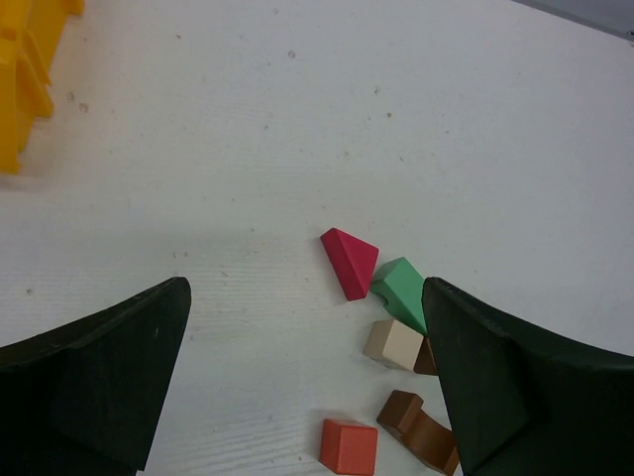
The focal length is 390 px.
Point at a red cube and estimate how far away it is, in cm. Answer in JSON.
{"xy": [349, 441], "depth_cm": 26.0}
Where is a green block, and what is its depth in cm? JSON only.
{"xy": [397, 282], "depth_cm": 30.6}
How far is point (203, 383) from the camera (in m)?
0.262
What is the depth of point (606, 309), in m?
0.447
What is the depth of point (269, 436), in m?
0.271
